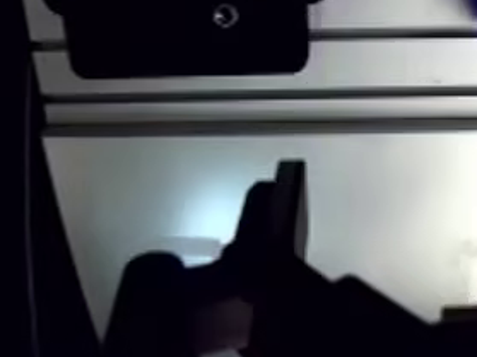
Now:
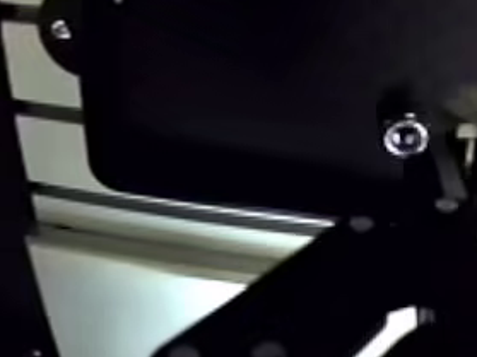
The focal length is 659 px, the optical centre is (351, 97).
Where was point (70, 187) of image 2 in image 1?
[65, 93]
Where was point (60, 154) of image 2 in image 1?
[58, 71]
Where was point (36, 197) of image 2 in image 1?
[47, 106]
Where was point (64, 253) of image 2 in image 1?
[62, 138]
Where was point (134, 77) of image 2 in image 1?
[90, 11]
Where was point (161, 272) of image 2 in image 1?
[118, 139]
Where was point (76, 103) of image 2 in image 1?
[62, 34]
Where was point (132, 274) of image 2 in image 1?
[103, 144]
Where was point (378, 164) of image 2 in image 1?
[220, 39]
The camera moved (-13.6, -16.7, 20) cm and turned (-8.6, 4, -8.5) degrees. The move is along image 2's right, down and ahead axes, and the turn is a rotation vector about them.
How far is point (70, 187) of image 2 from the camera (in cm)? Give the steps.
Same point in image 1: (65, 93)
Lens distortion: too large to triangulate
Depth ~ 30.8 cm
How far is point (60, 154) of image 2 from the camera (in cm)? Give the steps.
Same point in image 1: (58, 71)
Lens distortion: too large to triangulate
Depth ~ 29.8 cm
